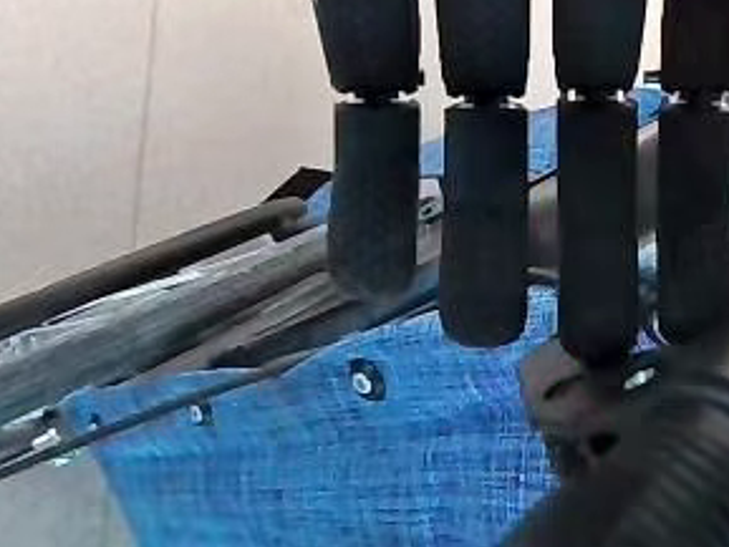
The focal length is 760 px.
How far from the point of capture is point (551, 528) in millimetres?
80

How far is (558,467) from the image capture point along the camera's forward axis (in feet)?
0.316

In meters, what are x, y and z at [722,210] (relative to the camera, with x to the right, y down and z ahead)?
(0.054, -0.009, 0.107)

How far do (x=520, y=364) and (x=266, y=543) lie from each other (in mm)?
316

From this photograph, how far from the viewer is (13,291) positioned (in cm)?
78.3

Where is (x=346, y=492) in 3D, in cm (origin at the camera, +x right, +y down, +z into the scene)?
(-0.5, 9.2, 34.6)

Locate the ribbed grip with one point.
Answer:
(674, 515)

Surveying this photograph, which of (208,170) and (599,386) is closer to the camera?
(599,386)

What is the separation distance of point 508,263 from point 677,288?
0.029 metres

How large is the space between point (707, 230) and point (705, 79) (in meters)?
0.026

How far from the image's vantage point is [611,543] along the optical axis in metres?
0.077

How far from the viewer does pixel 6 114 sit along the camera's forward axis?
2.679ft

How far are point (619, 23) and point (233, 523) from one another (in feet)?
1.211

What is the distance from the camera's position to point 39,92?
0.838 m

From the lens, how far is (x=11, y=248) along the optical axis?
2.602ft

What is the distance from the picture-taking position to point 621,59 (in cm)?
11.5
